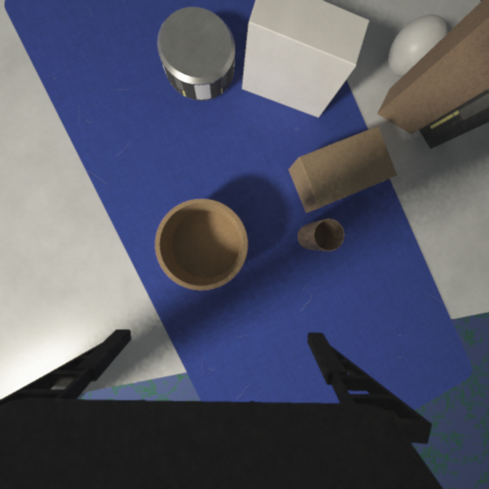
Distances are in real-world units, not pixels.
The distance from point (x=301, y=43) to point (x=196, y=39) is 118 mm.
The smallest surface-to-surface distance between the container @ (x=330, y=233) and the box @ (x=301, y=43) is 140 mm.
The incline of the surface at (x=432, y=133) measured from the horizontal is 90°.
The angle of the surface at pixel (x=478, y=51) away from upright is 0°.
